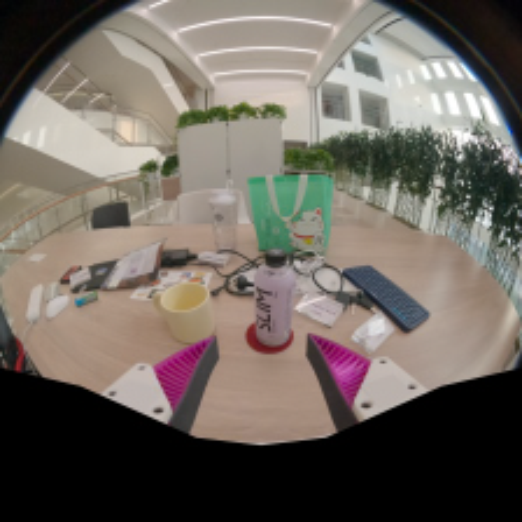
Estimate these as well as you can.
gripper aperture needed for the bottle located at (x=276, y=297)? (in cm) Approx. 5.4cm
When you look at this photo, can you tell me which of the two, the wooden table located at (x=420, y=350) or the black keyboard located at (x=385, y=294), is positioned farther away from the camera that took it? The black keyboard
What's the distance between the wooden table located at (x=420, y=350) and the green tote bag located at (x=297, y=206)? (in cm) Approx. 51.7cm
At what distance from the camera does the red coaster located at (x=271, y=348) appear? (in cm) Approx. 34.1cm
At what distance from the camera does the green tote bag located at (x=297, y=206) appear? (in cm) Approx. 59.7cm
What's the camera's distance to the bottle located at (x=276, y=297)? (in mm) Approx. 299mm
